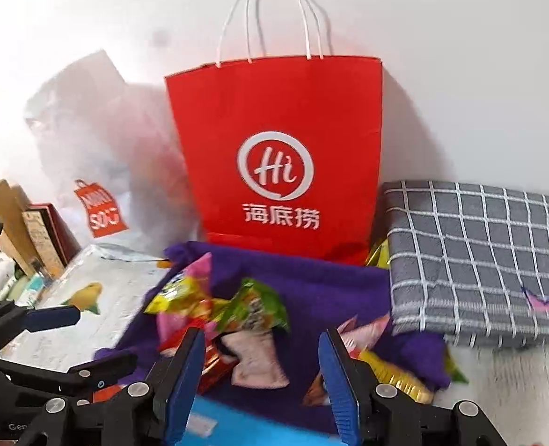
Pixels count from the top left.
Q: depth from camera for the spot at [83, 276]
No need to be exact.
A: approximately 42 centimeters
Q: depth from camera for the spot at [101, 142]
No need to be exact.
A: approximately 30 centimeters
Q: depth from camera for the spot at [79, 65]
No need to be exact.
A: approximately 25 centimeters
Q: depth from camera for the spot at [388, 210]
No need to be exact.
A: approximately 38 centimeters
Q: depth from camera for the spot at [268, 53]
No need to be exact.
A: approximately 34 centimeters
Q: depth from camera for the spot at [139, 122]
No need to be exact.
A: approximately 34 centimeters
Q: The spot at [230, 37]: more than 60 centimeters from the lens or not?
A: nope
